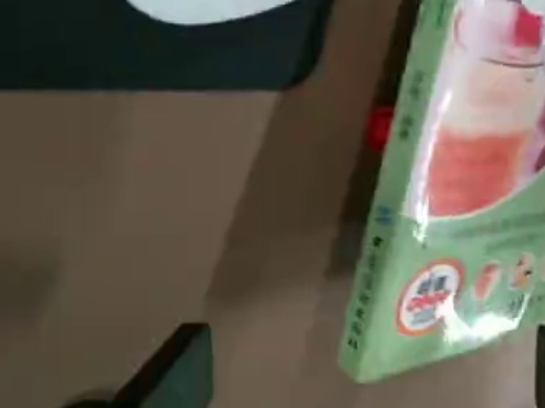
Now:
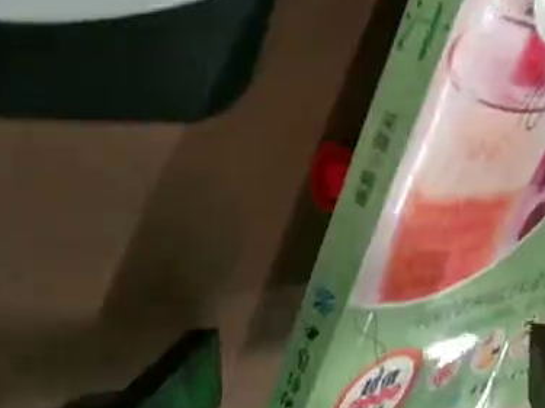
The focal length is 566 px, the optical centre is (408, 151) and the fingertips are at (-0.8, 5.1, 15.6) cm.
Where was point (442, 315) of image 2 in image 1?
[477, 234]
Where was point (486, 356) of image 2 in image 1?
[519, 276]
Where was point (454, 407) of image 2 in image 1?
[497, 318]
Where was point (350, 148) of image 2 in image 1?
[393, 104]
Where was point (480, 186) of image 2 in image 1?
[493, 126]
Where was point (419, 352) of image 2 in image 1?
[461, 263]
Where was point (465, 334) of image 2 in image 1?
[499, 253]
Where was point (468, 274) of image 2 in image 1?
[495, 199]
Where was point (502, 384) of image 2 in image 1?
[535, 303]
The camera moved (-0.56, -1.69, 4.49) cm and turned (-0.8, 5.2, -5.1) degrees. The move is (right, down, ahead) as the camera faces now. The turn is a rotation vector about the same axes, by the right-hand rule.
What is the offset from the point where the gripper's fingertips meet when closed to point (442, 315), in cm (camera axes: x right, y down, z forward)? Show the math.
Match in image 1: (477, 234)
Lens distortion: small
With the camera's turn undone = (477, 234) rotated by (0.8, -5.2, 5.1) degrees = (418, 229)
Parallax in y = 229 - 315 = -86 px
Pixels from centre = 229 - 151 = 78 px
Depth = (focal length · move down - pixels from centre · move ahead) / parallax = (566 · (-1.69) - 78 · 4.49) / (-86) = (-956.54 - 350.22) / (-86) = -1306.76 / (-86) = 15.2 cm
Right of the camera = (x - centre x) · depth / focal length = (442 - 408) · 15.2 / 566 = 0.9 cm
Down from the camera = (y - centre y) · depth / focal length = (315 - 151) · 15.2 / 566 = 4.4 cm
From the fingertips = (right, down, depth) - fingertips = (0.9, 4.4, 15.2) - (-0.8, 5.1, 15.6) = (1.7, -0.7, -0.4) cm
Would the fingertips close on that exact spot? yes
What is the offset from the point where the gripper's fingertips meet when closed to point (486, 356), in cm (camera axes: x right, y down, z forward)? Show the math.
Match in image 1: (519, 276)
Lens distortion: small
With the camera's turn undone = (519, 276) rotated by (0.8, -5.2, 5.1) degrees = (455, 273)
Parallax in y = 273 - 356 = -83 px
Pixels from centre = 273 - 151 = 122 px
Depth = (focal length · move down - pixels from centre · move ahead) / parallax = (566 · (-1.69) - 122 · 4.49) / (-83) = (-956.54 - 547.78) / (-83) = -1504.32 / (-83) = 18.1 cm
Right of the camera = (x - centre x) · depth / focal length = (486 - 408) · 18.1 / 566 = 2.5 cm
Down from the camera = (y - centre y) · depth / focal length = (356 - 151) · 18.1 / 566 = 6.6 cm
From the fingertips = (right, down, depth) - fingertips = (2.5, 6.6, 18.1) - (-0.8, 5.1, 15.6) = (3.3, 1.5, 2.5) cm
Would the fingertips close on that exact spot? no
